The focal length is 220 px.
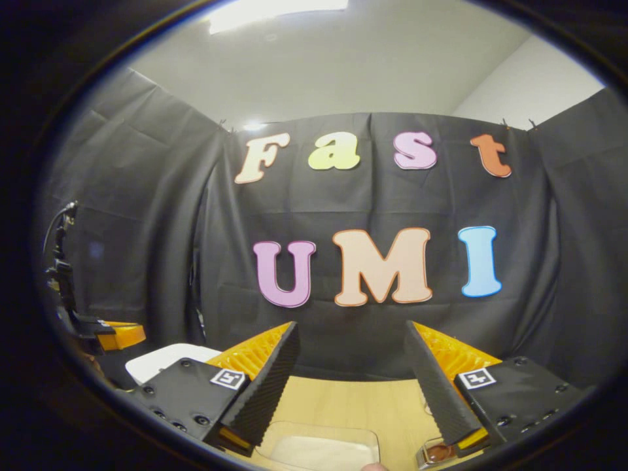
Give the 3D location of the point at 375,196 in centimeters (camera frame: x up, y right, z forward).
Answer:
(18.2, 24.4, 81.4)

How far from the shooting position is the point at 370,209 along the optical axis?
0.796 m

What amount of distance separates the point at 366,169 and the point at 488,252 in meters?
0.654

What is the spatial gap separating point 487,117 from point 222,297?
9.025ft

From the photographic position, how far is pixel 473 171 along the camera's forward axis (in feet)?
2.342

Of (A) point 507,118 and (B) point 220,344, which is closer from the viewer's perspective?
(B) point 220,344

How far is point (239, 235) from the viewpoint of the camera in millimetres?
886

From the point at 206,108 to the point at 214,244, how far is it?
1786 millimetres

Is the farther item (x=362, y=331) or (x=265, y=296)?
(x=265, y=296)

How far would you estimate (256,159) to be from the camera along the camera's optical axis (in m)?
0.976

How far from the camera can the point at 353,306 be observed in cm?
72.9

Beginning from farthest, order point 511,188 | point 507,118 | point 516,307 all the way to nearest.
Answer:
1. point 507,118
2. point 511,188
3. point 516,307

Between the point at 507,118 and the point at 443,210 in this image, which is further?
the point at 507,118

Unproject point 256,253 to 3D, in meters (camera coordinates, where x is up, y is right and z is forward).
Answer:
(-0.085, -0.251, 0.877)

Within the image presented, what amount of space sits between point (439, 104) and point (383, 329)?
10.177 ft

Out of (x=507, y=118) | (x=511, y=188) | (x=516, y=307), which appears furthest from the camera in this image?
(x=507, y=118)

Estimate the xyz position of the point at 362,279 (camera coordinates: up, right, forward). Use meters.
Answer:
(-0.184, 0.175, 0.750)

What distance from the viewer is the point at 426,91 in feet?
5.714

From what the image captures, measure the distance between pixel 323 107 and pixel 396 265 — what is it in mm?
2357

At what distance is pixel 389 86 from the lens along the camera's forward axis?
173.8cm

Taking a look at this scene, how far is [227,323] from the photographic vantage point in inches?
29.54

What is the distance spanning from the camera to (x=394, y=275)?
71.2 centimetres

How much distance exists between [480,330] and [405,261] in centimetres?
44.1
